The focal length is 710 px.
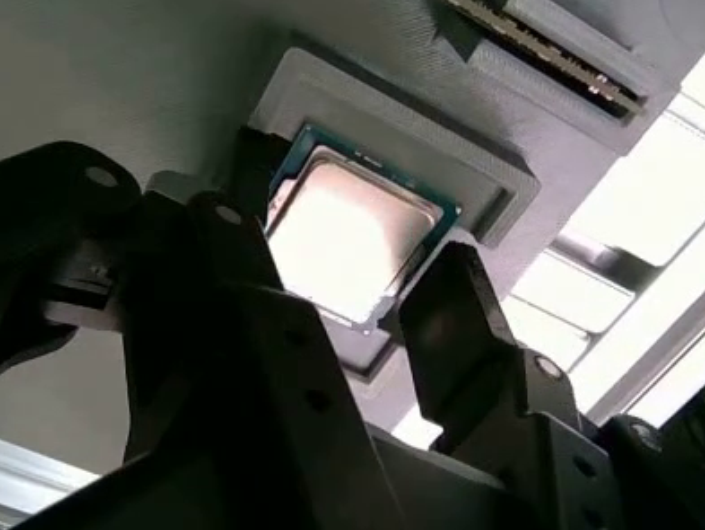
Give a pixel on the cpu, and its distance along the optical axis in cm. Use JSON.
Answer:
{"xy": [352, 229], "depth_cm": 14.6}

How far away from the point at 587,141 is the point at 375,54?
49mm

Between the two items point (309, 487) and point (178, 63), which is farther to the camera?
point (178, 63)

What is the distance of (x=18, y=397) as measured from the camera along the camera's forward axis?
18.0 centimetres

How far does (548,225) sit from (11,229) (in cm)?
11.6

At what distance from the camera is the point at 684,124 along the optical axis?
0.161 meters

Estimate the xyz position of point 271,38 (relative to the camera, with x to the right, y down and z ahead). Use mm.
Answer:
(-16, -44, 137)

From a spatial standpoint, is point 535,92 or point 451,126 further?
point 451,126

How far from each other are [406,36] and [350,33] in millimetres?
11

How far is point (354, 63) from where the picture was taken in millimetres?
140

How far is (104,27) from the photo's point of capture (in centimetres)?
13.4

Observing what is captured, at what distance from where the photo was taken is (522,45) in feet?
0.390

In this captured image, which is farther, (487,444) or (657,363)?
(657,363)

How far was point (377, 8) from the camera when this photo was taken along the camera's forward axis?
0.447 ft

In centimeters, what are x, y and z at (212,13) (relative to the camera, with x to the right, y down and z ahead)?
(-2.7, -4.8, 13.4)

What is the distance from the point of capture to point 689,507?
0.099 m

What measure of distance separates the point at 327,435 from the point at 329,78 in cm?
7.6

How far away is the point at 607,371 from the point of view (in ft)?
0.649
